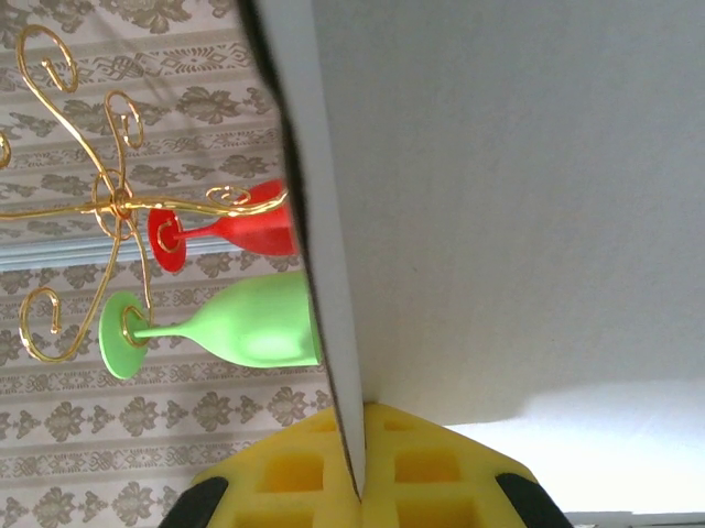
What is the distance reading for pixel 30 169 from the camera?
1.927 feet

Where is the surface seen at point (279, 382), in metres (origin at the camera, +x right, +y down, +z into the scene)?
(-0.137, 0.213, 0.769)

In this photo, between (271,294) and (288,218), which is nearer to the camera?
(271,294)

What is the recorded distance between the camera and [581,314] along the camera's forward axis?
0.353 ft

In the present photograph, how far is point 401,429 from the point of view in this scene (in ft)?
0.26

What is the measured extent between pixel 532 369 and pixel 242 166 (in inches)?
22.72

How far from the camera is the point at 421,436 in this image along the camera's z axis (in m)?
0.07

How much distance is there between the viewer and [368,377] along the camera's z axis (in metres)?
0.10

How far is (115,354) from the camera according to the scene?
0.35 meters

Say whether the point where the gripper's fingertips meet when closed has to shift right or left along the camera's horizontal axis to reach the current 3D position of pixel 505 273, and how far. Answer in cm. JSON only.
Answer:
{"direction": "right", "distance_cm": 3.3}

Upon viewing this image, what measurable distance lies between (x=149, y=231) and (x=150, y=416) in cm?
49.8

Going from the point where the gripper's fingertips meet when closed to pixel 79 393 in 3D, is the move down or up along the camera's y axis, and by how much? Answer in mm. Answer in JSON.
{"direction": "down", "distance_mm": 205}

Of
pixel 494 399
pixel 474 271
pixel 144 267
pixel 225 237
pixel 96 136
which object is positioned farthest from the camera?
pixel 96 136

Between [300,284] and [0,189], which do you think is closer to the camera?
[300,284]

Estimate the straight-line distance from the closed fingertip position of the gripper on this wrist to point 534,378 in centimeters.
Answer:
5.6

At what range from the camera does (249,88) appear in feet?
1.54

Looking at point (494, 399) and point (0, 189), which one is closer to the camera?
point (494, 399)

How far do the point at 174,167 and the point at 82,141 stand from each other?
1.049 ft

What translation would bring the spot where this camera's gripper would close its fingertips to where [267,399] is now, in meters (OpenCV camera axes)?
(-0.159, 0.207, 0.669)

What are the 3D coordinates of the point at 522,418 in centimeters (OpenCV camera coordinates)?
(5.1, 4.7, 13.0)

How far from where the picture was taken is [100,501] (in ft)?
2.41

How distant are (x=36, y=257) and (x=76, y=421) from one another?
33.0 centimetres

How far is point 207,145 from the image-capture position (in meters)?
0.57

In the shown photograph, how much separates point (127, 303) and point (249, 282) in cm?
11.3

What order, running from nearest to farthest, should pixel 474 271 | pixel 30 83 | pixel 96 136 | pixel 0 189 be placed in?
pixel 474 271 < pixel 30 83 < pixel 96 136 < pixel 0 189

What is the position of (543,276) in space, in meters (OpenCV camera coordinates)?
(0.044, 0.003, 0.100)

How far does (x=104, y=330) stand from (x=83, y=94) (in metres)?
0.28
